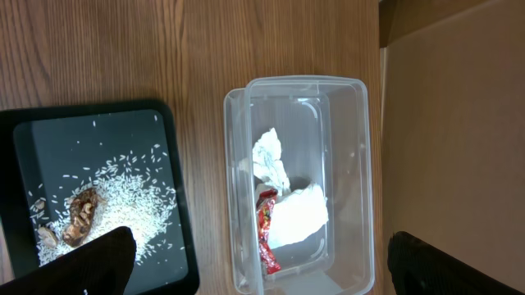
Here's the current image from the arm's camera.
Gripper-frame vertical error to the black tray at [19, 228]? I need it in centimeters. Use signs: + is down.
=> 14
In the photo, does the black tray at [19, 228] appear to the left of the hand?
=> Yep
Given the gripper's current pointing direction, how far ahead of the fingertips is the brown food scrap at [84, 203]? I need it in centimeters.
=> 19
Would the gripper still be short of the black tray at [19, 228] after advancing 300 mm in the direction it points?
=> Nope
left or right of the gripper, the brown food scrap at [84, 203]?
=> left
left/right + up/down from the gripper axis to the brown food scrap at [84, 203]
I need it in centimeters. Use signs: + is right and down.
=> [-22, 13]
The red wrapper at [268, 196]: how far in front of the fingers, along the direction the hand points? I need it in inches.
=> 9
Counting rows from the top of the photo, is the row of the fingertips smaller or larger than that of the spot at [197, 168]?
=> Larger
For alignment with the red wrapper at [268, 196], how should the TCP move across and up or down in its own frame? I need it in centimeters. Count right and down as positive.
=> [1, 16]
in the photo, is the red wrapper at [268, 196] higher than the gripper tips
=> Yep
